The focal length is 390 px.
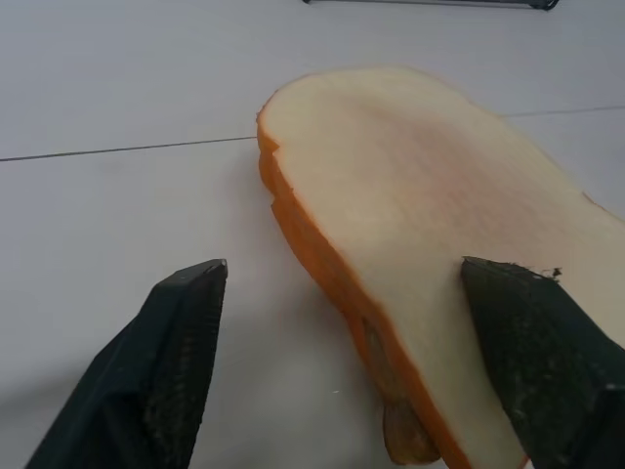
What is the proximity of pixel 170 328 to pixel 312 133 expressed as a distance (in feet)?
0.272

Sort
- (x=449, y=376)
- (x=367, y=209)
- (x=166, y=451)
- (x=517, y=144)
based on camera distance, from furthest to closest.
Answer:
(x=517, y=144) → (x=367, y=209) → (x=449, y=376) → (x=166, y=451)

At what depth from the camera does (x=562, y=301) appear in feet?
0.229

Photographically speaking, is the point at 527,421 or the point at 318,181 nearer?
the point at 527,421

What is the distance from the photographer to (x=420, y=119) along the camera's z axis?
15.0 centimetres

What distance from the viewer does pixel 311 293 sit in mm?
127

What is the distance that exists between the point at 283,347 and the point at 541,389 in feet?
0.221

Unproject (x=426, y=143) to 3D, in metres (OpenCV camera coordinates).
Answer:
(0.042, -0.035, 0.141)

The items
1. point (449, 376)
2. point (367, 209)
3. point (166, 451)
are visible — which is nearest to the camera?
point (166, 451)

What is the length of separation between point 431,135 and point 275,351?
96 mm

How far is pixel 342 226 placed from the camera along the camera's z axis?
0.105 m

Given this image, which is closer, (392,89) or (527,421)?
(527,421)

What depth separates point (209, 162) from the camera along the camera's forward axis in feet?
0.522

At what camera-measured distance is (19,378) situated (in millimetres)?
100

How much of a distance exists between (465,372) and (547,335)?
0.081 ft

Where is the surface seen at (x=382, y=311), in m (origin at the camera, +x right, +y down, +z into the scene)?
(0.017, 0.017, 0.092)

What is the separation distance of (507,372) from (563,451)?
1.6cm

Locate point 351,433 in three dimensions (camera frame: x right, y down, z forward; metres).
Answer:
(0.011, 0.053, 0.105)

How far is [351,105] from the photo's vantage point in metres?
0.143

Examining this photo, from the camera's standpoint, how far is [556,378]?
2.49 inches

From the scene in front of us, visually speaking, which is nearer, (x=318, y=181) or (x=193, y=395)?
(x=193, y=395)

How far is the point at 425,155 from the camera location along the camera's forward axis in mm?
136

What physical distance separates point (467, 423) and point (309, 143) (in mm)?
88
